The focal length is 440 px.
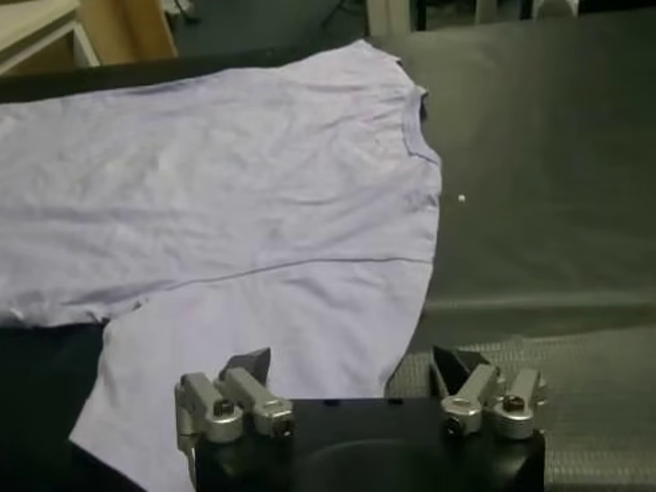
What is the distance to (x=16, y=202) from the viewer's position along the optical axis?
41.0 centimetres

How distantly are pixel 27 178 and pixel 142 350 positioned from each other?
291mm

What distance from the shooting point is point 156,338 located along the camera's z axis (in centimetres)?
26.8

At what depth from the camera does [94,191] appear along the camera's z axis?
0.41 metres

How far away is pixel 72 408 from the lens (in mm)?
249

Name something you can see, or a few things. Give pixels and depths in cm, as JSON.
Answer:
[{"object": "shirt", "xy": [210, 174], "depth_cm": 39.7}]

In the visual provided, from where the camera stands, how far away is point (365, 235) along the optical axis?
0.31m

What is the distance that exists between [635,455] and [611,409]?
0.02 metres

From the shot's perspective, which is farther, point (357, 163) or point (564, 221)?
point (357, 163)

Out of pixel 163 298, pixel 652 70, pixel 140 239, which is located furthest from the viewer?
pixel 652 70

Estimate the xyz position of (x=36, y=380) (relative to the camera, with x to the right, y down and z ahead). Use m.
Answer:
(-0.178, 0.082, 0.266)

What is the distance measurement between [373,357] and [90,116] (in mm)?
470

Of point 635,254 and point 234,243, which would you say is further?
point 234,243

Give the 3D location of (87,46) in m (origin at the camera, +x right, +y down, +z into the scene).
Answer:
(-0.677, -0.562, 1.241)

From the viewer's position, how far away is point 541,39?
513 millimetres

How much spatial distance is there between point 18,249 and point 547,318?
396mm

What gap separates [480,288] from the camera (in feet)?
0.88

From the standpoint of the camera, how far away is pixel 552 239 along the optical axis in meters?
0.29
